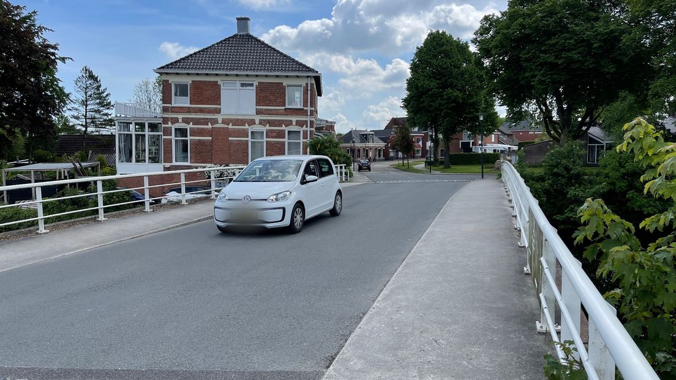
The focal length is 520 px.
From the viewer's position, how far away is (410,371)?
3.91m

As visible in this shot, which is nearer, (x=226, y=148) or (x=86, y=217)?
(x=86, y=217)

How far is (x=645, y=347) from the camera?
11.3 feet

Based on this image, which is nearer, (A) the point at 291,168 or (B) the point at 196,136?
(A) the point at 291,168

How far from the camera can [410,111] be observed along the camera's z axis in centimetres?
6131

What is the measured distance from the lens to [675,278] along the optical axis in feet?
12.2

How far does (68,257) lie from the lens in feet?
28.9

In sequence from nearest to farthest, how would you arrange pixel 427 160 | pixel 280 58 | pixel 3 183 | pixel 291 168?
pixel 291 168 → pixel 3 183 → pixel 280 58 → pixel 427 160

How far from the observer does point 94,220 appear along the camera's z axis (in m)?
12.3

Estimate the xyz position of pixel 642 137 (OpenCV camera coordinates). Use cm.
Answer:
(245, -42, 418)

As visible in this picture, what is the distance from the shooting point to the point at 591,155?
6431cm

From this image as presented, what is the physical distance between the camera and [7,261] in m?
8.48

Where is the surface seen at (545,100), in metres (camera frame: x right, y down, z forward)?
(16.89, -7.29, 42.25)

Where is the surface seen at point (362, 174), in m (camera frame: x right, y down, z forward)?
(2.30, -1.42, 49.38)

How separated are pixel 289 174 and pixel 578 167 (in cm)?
1375

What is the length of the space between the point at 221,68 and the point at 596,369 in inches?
1350

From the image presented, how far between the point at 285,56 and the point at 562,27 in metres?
20.7

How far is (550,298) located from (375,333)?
1550 mm

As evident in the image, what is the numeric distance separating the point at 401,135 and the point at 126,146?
40.0 metres

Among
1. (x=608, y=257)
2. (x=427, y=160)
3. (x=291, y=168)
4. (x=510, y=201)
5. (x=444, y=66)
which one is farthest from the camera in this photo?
(x=427, y=160)

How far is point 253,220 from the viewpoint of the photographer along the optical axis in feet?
34.0

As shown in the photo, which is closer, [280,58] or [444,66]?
[280,58]

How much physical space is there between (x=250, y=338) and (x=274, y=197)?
19.2 ft
